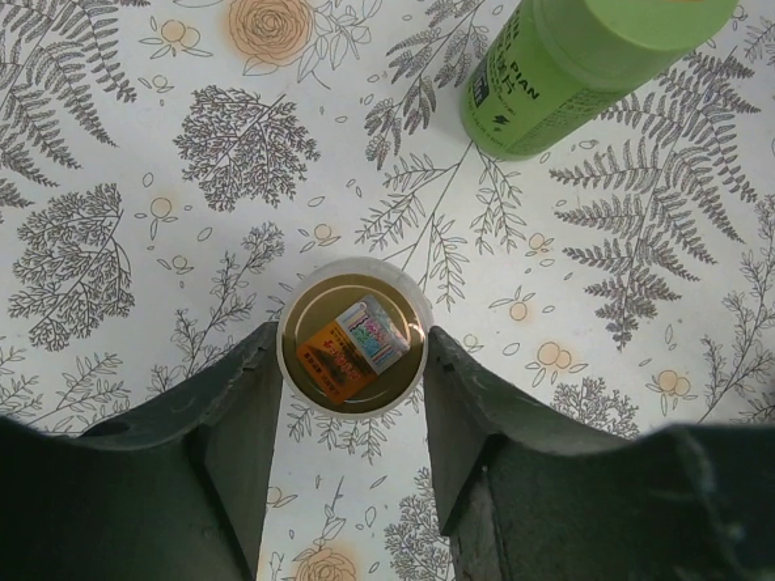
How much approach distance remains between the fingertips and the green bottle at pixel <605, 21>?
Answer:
5.6 centimetres
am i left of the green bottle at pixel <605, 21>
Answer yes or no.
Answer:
Yes
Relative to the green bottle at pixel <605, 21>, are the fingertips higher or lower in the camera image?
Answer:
Lower
